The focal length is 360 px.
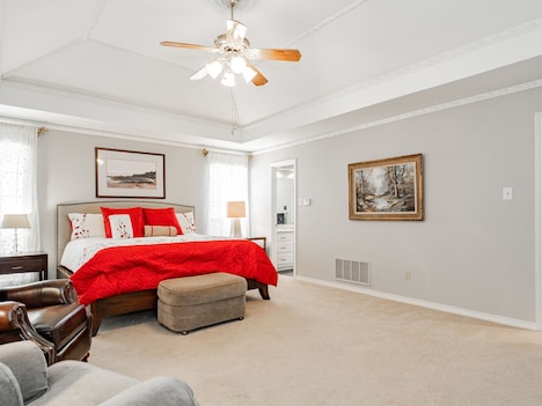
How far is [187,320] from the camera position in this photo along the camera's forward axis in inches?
129

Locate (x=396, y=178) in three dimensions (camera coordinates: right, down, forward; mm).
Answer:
(1598, -306, 4497)

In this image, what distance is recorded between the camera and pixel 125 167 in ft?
18.7

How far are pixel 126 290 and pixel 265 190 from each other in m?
3.65

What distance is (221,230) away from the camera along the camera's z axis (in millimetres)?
6710

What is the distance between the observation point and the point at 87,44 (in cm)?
393

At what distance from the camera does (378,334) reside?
3.20m

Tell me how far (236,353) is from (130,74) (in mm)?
3530

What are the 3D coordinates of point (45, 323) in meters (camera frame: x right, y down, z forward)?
(-1.32, 0.71, 2.13)

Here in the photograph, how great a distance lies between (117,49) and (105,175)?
6.96 ft

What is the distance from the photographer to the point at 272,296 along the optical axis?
472 centimetres

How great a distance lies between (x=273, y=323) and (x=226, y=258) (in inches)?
40.6

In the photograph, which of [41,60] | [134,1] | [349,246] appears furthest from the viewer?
[349,246]

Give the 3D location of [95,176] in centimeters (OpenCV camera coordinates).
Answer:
(-260, -39, 545)

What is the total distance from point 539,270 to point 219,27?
3828mm

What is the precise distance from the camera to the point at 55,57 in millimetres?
4033

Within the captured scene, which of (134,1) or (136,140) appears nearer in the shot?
(134,1)

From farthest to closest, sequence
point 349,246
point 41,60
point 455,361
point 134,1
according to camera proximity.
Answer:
point 349,246, point 41,60, point 134,1, point 455,361

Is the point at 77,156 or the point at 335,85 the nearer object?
the point at 335,85

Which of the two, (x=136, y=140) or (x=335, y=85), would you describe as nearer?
(x=335, y=85)

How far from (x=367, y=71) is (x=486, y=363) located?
304 cm

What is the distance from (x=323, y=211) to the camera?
5534 millimetres

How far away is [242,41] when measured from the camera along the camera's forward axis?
2.80 m
